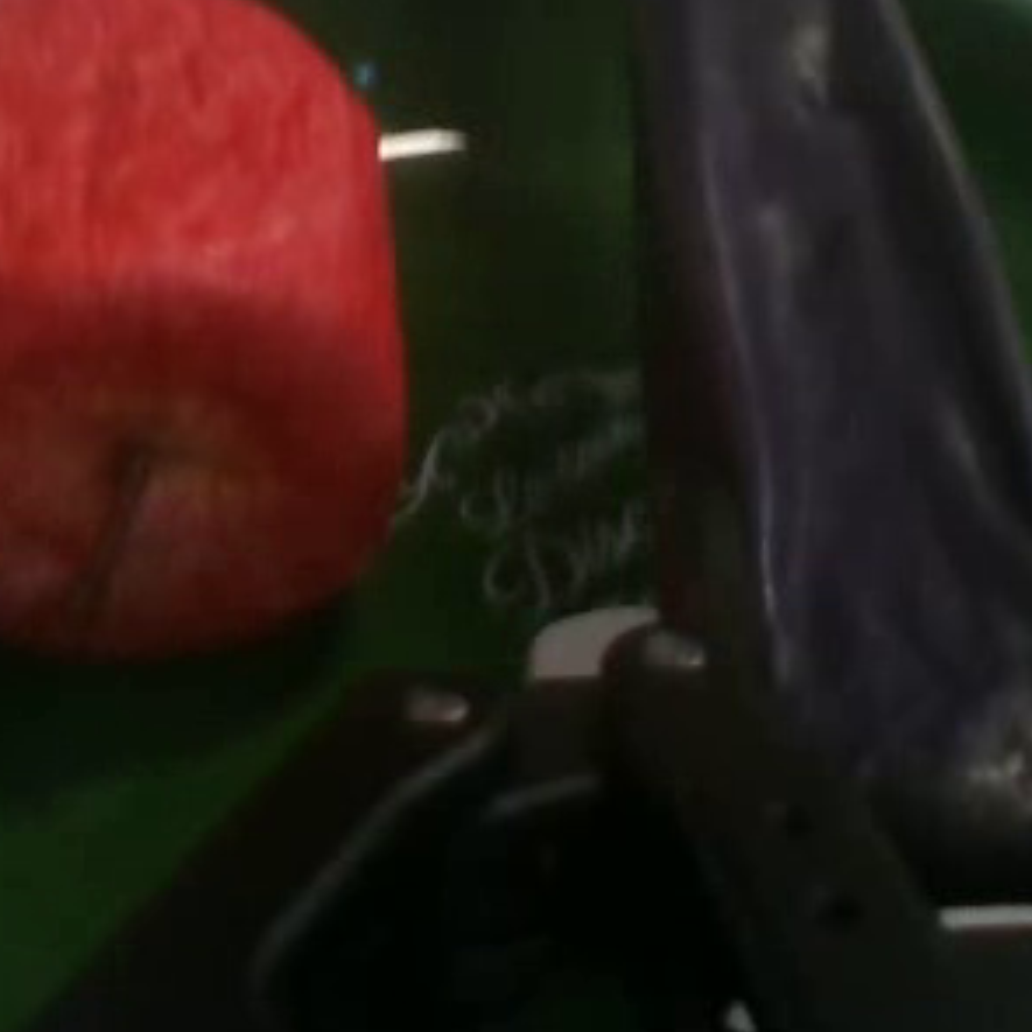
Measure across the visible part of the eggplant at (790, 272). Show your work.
Physical size ~ 3.0 cm
Endpoints: (643, 288), (994, 250)
Size in the image = sqrt((994 - 643)**2 + (288 - 250)**2) = 353 px
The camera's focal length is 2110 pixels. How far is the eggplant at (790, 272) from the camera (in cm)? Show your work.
Depth = focal length * physical size / size in the image = 2110 * 3.0 / 353 = 17.9 cm
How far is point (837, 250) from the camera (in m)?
0.17
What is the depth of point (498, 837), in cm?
13.2
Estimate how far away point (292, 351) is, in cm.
22.0
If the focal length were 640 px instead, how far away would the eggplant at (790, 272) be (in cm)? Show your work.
Depth = focal length * physical size / size in the image = 640 * 3.0 / 353 = 5.4 cm
